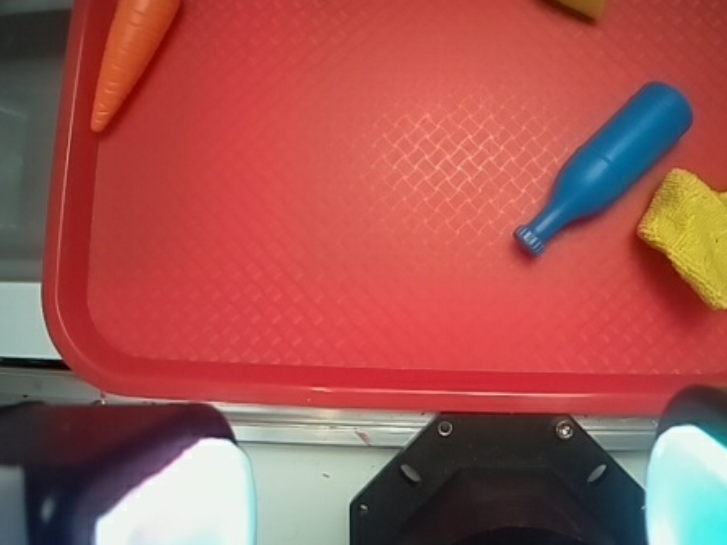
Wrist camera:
**Turn this photo 90° to the right: does the toy carrot @ (137, 46) end up above or below the blue toy bottle @ (607, 166)?
A. above
B. below**
A

**To make the centring error on the blue toy bottle @ (607, 166) worse, should the camera be rotated right or left?
A. left
B. right**
A

